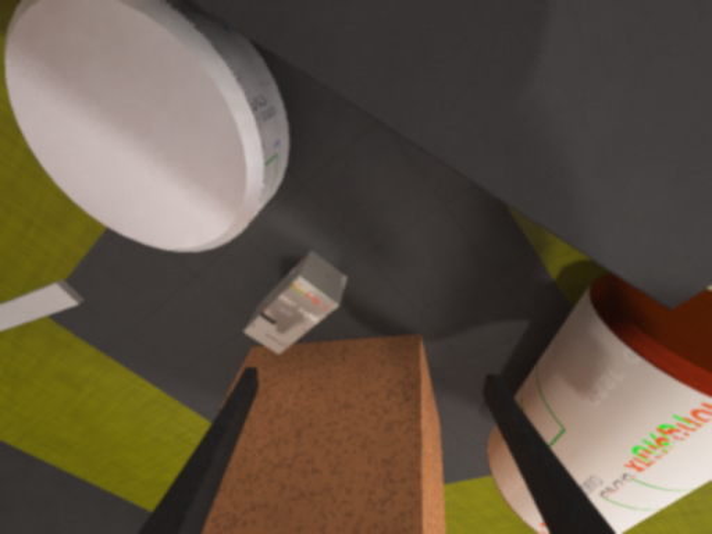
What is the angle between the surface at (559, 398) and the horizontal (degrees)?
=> 73°
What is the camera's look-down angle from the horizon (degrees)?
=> 54°
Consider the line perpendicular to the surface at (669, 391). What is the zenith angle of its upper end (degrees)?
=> 37°
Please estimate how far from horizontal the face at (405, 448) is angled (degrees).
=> 90°
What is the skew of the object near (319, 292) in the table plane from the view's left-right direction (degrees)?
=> 50°
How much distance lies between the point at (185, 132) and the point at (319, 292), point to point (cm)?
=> 7.8 centimetres
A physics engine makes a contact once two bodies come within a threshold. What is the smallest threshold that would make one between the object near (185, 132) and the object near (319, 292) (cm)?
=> 3.0 centimetres
